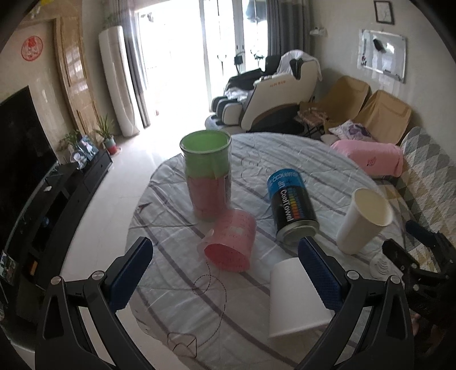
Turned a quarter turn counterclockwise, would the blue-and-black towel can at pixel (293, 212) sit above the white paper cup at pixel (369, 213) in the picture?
no
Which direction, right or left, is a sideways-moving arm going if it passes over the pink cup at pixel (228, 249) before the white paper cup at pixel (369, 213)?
right
